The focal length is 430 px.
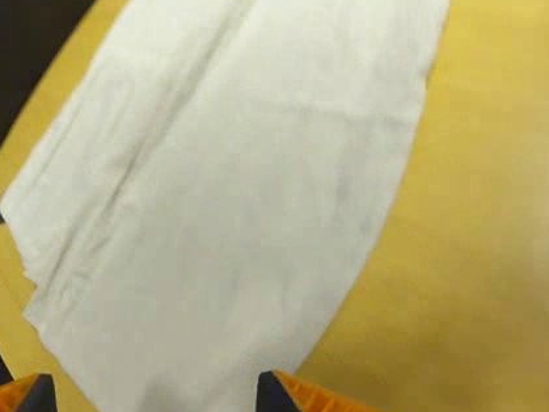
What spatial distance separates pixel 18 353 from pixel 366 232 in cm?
37.2

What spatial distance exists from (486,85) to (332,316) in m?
0.190

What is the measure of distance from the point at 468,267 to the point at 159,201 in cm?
24.2

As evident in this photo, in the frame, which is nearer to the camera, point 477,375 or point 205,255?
point 477,375

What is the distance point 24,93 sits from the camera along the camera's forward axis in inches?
19.86

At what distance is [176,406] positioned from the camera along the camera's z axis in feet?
0.836

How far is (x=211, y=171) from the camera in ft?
1.054

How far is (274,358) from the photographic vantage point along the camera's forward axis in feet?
0.797

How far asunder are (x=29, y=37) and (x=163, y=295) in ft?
1.454

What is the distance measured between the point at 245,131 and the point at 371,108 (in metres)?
0.100

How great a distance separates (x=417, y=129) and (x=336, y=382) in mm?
178

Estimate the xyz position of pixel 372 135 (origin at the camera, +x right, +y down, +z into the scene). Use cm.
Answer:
(6.7, -5.1, 26.9)

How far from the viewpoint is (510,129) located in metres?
0.226

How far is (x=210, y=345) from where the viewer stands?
26.5 centimetres

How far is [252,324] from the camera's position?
0.259 metres

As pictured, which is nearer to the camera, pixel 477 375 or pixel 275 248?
pixel 477 375

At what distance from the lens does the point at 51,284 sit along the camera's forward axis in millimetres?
357

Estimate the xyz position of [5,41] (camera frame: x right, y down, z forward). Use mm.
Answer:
(-333, -247, 420)

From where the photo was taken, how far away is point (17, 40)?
1.430 ft

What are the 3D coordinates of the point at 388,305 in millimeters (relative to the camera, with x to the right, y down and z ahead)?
(67, 63, 229)

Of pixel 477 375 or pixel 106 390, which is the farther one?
pixel 106 390
